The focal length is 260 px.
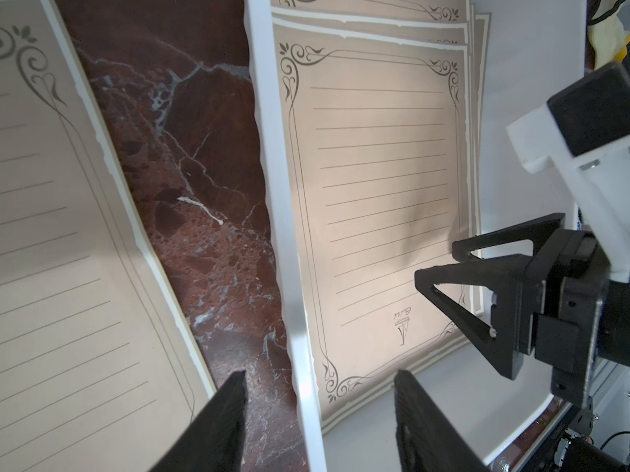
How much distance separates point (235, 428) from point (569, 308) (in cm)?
15.5

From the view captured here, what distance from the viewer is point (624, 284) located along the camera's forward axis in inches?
5.06

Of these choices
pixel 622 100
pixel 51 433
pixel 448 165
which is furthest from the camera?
pixel 448 165

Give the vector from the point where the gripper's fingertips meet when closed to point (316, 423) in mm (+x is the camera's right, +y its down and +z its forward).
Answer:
(-1, 28, 22)

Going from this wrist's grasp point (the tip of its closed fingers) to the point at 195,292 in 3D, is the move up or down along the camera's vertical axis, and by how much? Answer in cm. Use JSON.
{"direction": "up", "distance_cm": 1.8}

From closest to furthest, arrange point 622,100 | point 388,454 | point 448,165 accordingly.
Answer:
point 622,100 → point 388,454 → point 448,165

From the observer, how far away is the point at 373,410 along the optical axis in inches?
8.48

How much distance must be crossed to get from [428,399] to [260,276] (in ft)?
0.397

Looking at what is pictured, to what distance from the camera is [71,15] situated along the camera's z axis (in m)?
0.124

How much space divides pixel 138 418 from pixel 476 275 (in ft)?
0.694

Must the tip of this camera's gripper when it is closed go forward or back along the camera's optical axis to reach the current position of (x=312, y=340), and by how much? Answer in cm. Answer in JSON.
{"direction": "forward", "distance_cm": 9.2}

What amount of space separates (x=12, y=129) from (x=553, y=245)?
278 millimetres

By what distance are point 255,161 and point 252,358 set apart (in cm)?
12.0

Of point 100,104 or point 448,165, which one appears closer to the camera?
point 100,104

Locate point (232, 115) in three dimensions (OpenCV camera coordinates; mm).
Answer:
(-49, -67, 158)

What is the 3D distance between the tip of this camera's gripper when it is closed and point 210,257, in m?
0.099

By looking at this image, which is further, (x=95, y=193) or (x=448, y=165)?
(x=448, y=165)

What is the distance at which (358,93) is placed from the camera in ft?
0.612

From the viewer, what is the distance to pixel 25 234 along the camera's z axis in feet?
0.407

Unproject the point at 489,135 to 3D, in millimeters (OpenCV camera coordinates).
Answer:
(165, -89, 246)

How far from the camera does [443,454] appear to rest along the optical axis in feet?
0.196

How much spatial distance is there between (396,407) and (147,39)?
19.4 cm

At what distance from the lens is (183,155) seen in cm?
14.9

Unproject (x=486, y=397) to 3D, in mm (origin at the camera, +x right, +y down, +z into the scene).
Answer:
(147, 129, 223)

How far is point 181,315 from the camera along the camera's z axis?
0.498ft

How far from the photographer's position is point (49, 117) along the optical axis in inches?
4.85

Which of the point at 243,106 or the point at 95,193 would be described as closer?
the point at 95,193
